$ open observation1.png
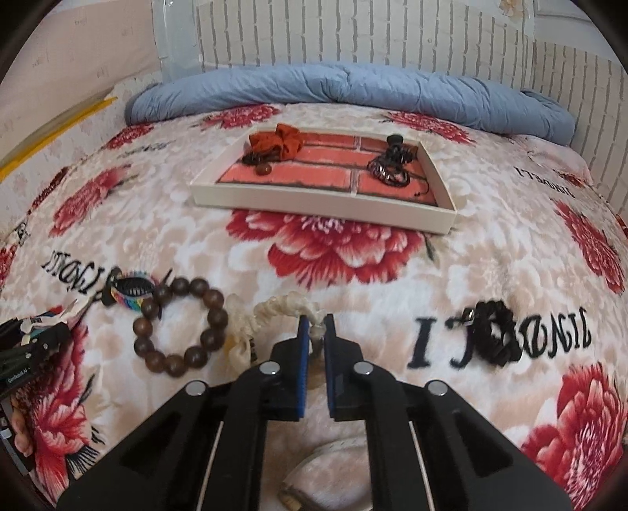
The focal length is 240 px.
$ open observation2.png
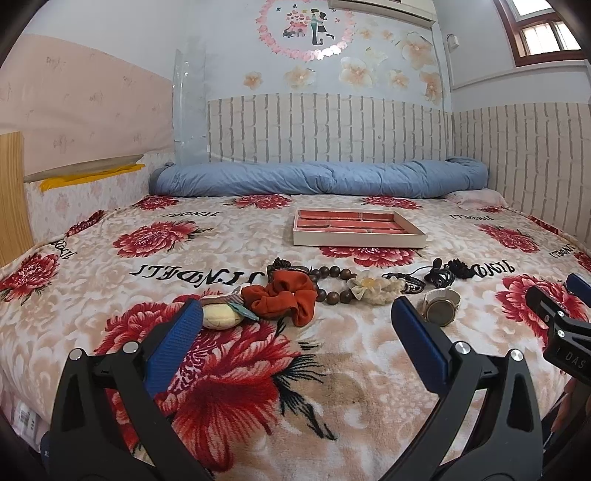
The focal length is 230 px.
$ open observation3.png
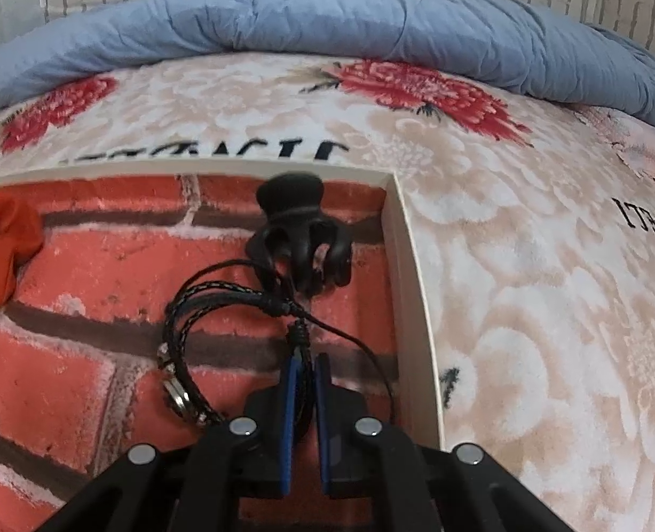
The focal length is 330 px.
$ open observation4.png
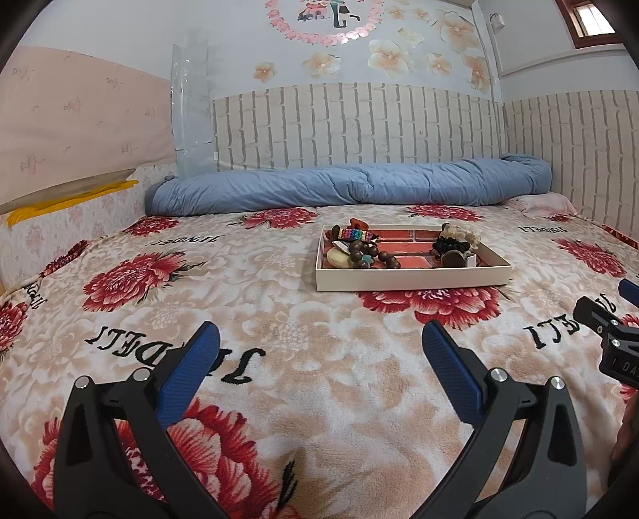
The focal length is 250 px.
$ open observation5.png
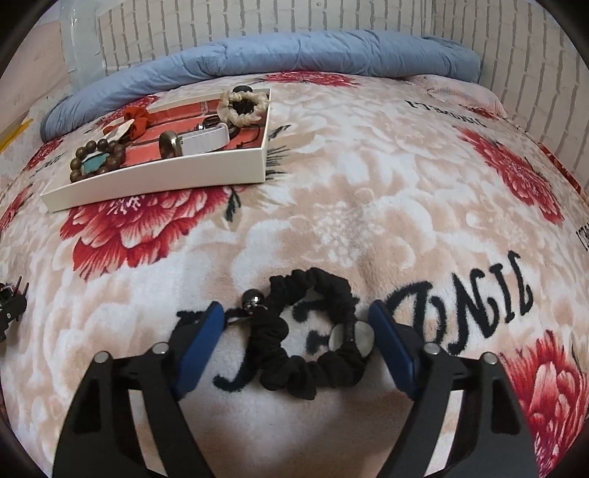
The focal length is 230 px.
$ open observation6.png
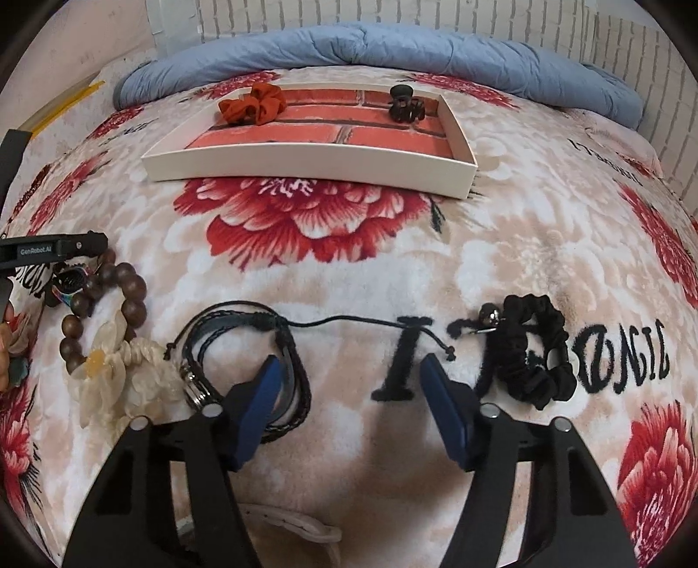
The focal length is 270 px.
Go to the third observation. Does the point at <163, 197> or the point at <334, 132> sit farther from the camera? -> point at <334, 132>
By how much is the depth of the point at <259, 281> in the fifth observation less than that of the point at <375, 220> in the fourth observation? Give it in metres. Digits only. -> 0.567
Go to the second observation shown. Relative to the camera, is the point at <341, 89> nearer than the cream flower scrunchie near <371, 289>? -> no
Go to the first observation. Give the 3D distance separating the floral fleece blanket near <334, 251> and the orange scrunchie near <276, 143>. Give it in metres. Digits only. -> 0.227
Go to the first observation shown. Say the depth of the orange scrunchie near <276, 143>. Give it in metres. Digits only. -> 0.357
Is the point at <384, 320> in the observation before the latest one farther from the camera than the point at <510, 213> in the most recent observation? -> no
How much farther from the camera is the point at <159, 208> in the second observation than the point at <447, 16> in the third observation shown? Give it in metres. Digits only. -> 0.508
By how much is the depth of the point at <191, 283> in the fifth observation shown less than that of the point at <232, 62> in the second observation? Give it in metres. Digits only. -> 1.089
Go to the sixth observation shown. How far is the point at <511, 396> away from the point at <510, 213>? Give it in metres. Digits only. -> 0.156
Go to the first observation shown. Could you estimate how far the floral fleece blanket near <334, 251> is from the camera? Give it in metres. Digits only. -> 0.243
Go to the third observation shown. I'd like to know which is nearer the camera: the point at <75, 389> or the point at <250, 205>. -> point at <75, 389>
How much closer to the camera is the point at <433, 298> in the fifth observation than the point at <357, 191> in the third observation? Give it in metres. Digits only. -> 0.069
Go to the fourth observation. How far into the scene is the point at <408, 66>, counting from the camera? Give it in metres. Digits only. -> 1.050
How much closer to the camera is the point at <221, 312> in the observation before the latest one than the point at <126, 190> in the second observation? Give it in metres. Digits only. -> 0.784
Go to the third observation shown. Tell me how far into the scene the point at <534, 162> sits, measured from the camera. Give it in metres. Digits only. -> 0.277
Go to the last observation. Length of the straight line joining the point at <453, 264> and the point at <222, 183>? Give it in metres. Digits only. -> 0.209
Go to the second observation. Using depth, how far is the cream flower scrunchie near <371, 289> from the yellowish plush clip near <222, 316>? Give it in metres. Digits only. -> 0.205
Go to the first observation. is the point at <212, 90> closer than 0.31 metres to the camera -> no
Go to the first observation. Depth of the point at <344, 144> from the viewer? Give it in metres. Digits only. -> 0.426
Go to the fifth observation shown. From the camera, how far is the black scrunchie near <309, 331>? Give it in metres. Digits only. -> 0.111
